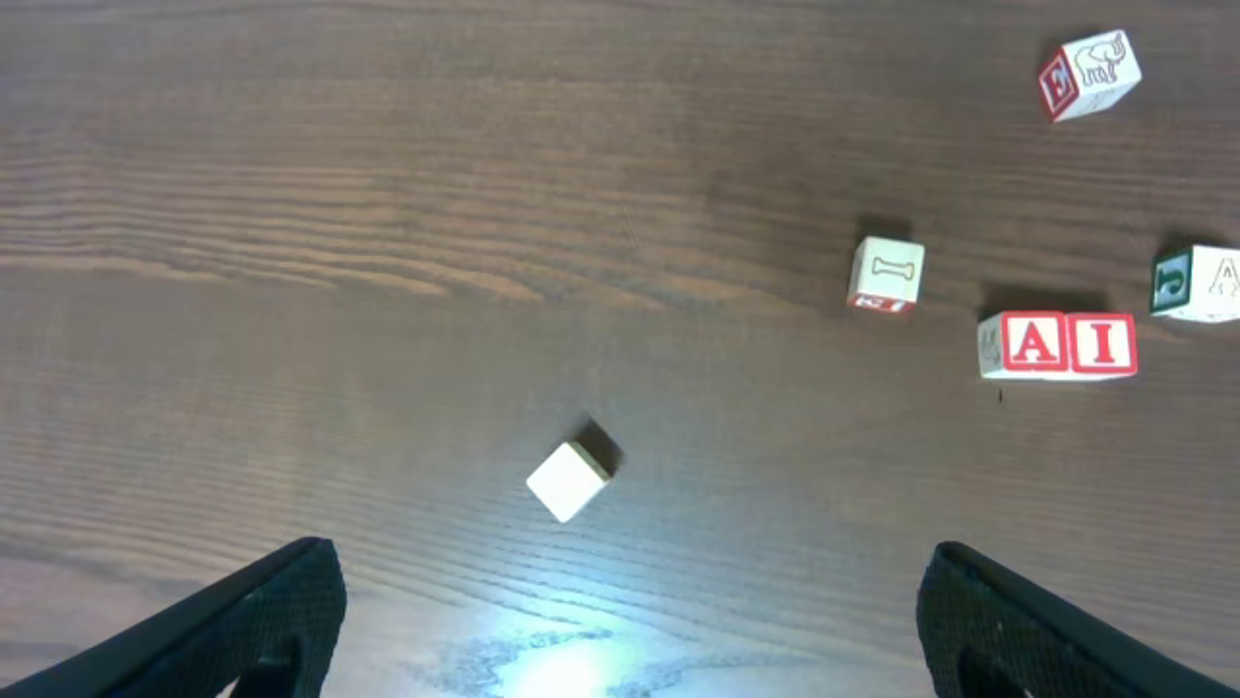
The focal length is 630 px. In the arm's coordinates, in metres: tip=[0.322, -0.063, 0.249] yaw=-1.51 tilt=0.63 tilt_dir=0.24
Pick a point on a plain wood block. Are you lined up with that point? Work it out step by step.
Plain wood block: pixel (570, 477)
Spot straight below the gripper: (680, 487)
Error right in the image ≈ -0.056 m
Error up in the image ≈ 0.005 m
Image right, in the arm's axes = (cos(yaw), sin(yaw)) = (cos(-1.51), sin(-1.51)) = (0.061, -0.998)
Image up, in the arm's axes = (-sin(yaw), cos(yaw)) = (0.998, 0.061)
Move = error right * image right + error up * image up = -0.056 * (0.061, -0.998) + 0.005 * (0.998, 0.061) = (0.002, 0.056) m
Target = tip + move = (0.322, -0.063) + (0.002, 0.056) = (0.324, -0.007) m
Distance to move = sqrt(0.002^2 + 0.056^2) = 0.056 m
Lined up (within 0.02 m)? 0.056 >= 0.02, so no
